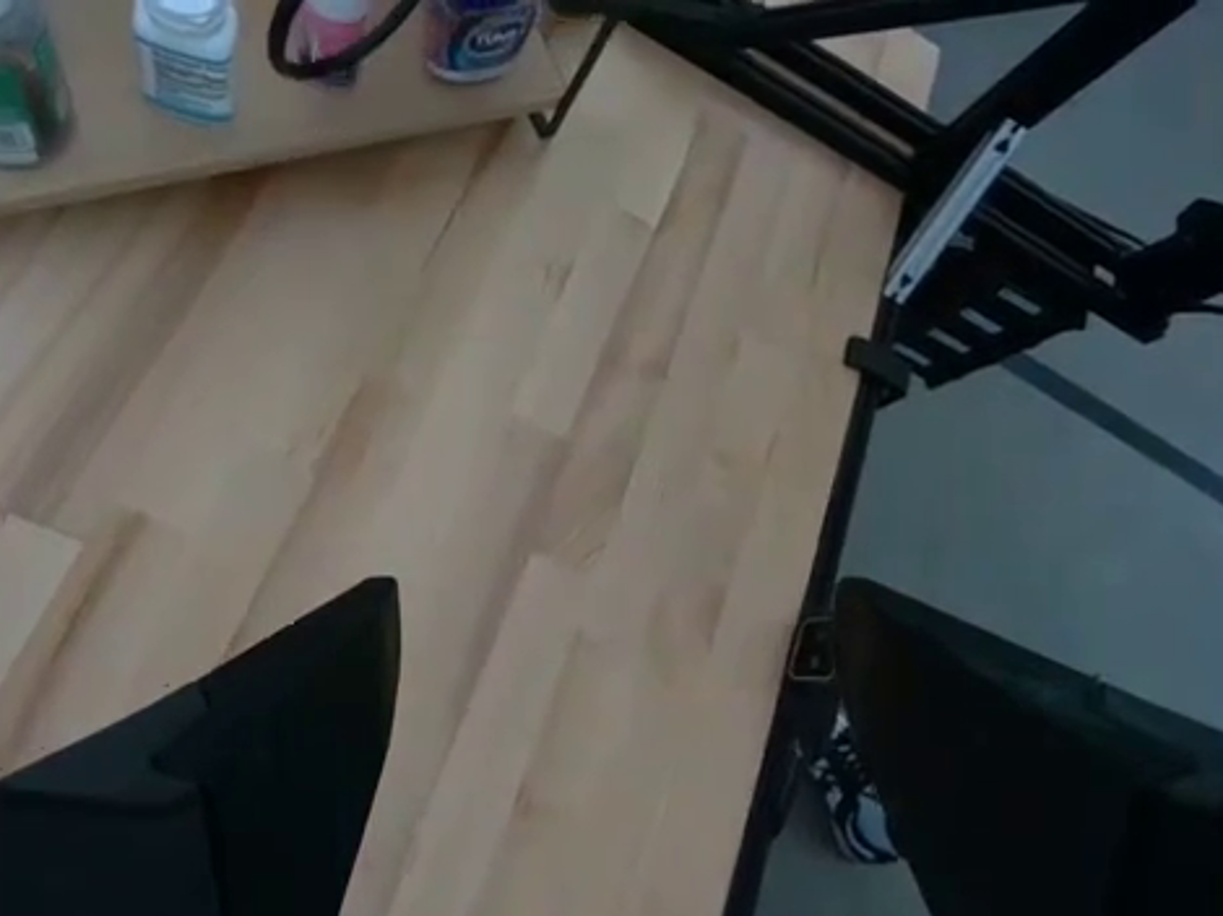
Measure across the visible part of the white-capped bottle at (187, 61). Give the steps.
True span ≈ 4.7 cm
Opposite edges: (141, 61), (232, 61)
Span in the image = 232 − 141 = 91 px
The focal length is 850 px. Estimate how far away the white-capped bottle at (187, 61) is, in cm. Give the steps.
Depth = focal length × true span ÷ span in the image = 850 × 4.7 ÷ 91 = 43.9 cm
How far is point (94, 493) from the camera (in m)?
0.463
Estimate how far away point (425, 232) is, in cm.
57.1
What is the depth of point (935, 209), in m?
0.684
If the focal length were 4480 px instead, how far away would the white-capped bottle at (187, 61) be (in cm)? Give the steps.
Depth = focal length × true span ÷ span in the image = 4480 × 4.7 ÷ 91 = 231.4 cm
